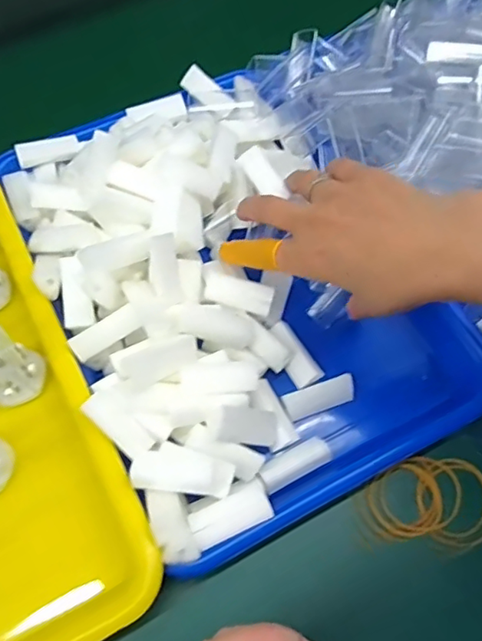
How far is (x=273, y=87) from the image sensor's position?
0.459 metres

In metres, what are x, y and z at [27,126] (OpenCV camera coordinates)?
(-0.785, -0.714, 2.065)

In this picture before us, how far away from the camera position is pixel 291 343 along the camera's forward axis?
14.50 inches

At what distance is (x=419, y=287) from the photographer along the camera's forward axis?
11.02 inches

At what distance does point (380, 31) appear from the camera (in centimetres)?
43.1

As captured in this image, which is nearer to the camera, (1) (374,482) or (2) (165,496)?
(2) (165,496)

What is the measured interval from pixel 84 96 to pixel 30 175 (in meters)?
1.895

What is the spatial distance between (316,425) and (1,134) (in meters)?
1.957

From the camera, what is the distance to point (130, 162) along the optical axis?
38.7 centimetres

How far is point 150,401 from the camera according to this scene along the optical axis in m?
0.324

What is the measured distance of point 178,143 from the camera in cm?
38.2

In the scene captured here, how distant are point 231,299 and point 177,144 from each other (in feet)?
0.366

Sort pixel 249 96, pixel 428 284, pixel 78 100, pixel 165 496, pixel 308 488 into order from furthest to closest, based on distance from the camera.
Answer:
pixel 78 100, pixel 249 96, pixel 308 488, pixel 165 496, pixel 428 284

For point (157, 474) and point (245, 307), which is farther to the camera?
point (245, 307)

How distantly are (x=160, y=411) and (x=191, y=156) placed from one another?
17.7cm

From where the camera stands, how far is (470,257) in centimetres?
26.2

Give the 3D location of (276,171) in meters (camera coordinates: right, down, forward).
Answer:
(0.025, -0.105, 0.393)

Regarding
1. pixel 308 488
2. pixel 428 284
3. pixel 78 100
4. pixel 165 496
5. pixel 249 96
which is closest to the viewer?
pixel 428 284

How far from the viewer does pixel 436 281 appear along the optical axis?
0.893 ft

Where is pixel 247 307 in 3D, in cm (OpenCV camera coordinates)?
(0.4, -0.9, 37.4)

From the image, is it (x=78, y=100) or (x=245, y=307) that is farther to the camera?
(x=78, y=100)

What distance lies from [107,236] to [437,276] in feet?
0.726

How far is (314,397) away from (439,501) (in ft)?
0.328
